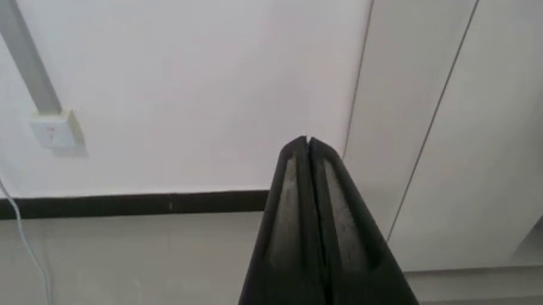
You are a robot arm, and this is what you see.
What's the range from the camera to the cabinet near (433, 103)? 14.2in.
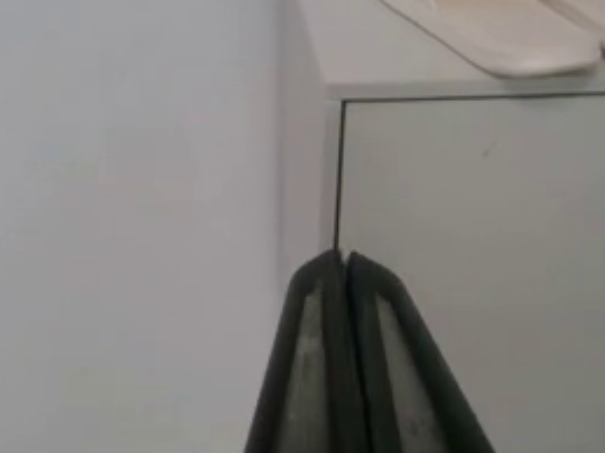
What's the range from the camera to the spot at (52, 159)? 22.7in.
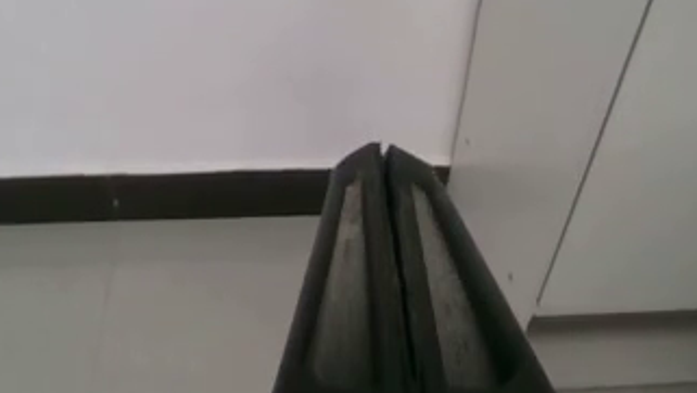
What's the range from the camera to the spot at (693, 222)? 17.3in.
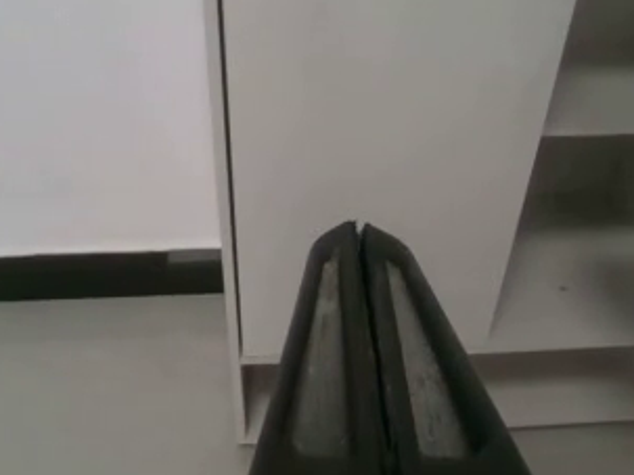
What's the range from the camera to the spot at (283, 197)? 17.2in.
